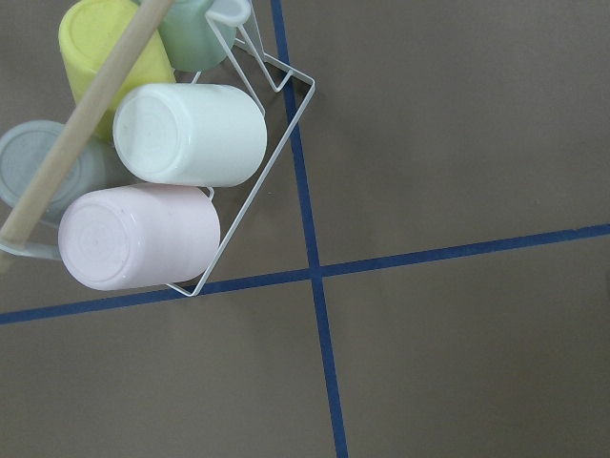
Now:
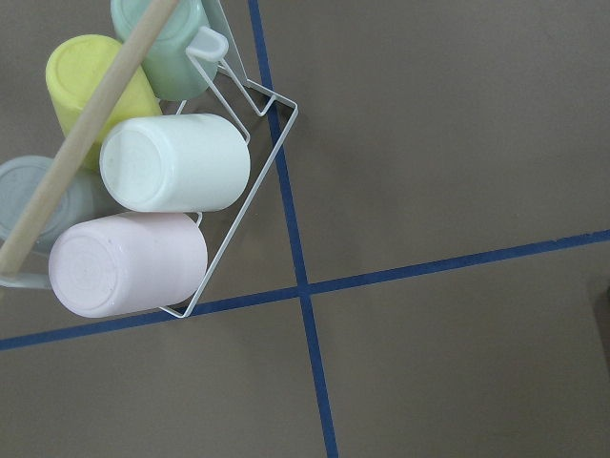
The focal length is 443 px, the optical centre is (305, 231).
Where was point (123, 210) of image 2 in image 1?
[136, 181]
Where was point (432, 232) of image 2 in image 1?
[449, 217]
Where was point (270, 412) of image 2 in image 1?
[277, 395]
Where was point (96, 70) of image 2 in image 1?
[112, 32]
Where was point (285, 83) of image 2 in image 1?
[302, 59]
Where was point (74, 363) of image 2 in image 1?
[80, 338]
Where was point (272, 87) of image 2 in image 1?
[288, 62]
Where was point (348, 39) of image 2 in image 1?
[369, 15]
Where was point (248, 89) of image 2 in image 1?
[264, 62]
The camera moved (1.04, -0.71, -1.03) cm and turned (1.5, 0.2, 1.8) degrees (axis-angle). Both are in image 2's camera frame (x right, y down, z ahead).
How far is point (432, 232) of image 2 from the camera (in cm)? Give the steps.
Match in image 1: (449, 217)
Lens distortion: small
Corrected for the turn = (449, 217) rotated by (-1.5, -0.2, -1.8) degrees = (447, 224)
Disparity in x = 447 − 432 = 15 px
Pixels from centre = 447 − 305 = 142 px
Depth = (focal length × move right − pixels from centre × move ahead) / disparity = (443 × 1.04 − 142 × (-1.03)) / 15 = (460.72 − (-146.26)) / 15 = 606.98 / 15 = 40.5 cm
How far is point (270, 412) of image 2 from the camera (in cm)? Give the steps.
Match in image 1: (277, 395)
Lens distortion: small
Corrected for the turn = (277, 395) rotated by (-1.5, -0.2, -1.8) degrees = (281, 409)
Disparity in x = 281 − 270 = 11 px
Pixels from centre = 281 − 305 = -24 px
Depth = (focal length × move right − pixels from centre × move ahead) / disparity = (443 × 1.04 − (-24) × (-1.03)) / 11 = (460.72 − 24.72) / 11 = 436 / 11 = 39.6 cm
